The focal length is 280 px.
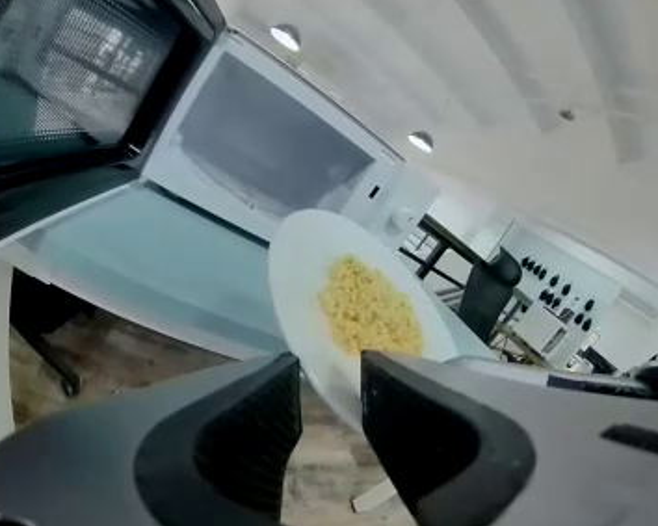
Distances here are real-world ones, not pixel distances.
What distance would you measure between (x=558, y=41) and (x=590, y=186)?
2423 mm

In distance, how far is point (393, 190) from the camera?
17.23 inches

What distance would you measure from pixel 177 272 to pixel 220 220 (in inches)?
7.13

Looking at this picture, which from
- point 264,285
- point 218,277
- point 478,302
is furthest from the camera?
point 478,302

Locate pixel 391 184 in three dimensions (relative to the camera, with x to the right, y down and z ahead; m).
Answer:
(0.104, -0.128, 0.446)

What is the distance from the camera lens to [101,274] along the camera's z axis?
0.207m

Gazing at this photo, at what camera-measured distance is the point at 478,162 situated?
193.73 inches

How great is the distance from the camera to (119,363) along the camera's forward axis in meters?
0.866

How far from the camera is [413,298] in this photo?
0.199 metres

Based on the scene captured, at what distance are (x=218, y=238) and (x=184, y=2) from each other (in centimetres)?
29.5

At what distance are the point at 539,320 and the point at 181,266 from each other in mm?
2176

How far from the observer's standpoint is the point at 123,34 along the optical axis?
0.477ft

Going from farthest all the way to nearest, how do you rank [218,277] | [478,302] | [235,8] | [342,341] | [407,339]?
[235,8]
[478,302]
[218,277]
[407,339]
[342,341]

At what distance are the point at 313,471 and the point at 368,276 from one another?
1166 mm

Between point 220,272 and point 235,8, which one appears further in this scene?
point 235,8

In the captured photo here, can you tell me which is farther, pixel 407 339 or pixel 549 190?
pixel 549 190

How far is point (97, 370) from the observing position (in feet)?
2.580

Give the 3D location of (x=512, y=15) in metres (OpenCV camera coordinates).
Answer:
(2.188, -2.806, 2.149)

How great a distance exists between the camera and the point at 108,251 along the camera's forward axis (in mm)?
227

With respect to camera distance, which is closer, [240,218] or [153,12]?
[153,12]

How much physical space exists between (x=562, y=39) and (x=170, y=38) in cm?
402.4

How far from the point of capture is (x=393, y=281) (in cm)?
19.2

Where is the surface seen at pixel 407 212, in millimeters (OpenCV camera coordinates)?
(130, -80, 444)
